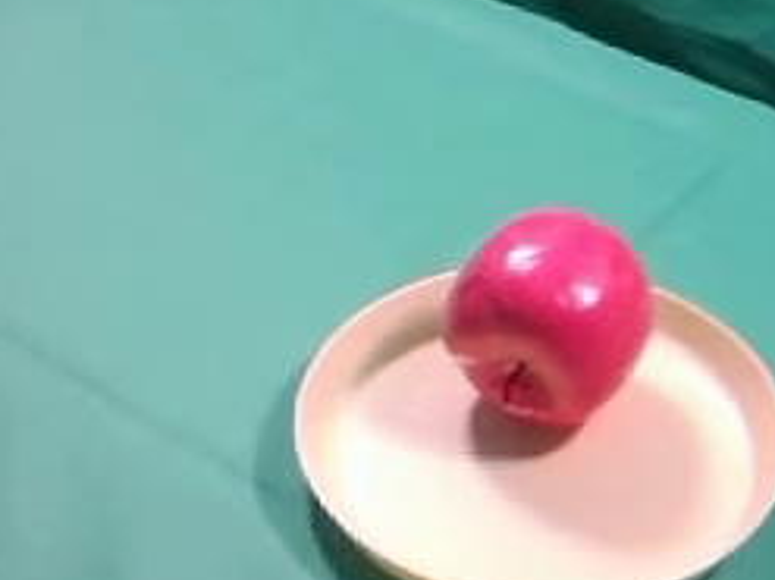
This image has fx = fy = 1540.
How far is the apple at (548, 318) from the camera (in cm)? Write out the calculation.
Physical span ≈ 7.5 cm
Opposite edges: (481, 397), (620, 235)
Span in pixels = √((620 - 481)² + (397 - 235)²) = 213 px
Depth = focal length × physical span / span in pixels = 1540 × 7.5 / 213 = 54.2 cm
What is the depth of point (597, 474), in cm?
54.8
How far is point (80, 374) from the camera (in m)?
0.580
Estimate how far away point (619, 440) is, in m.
0.559
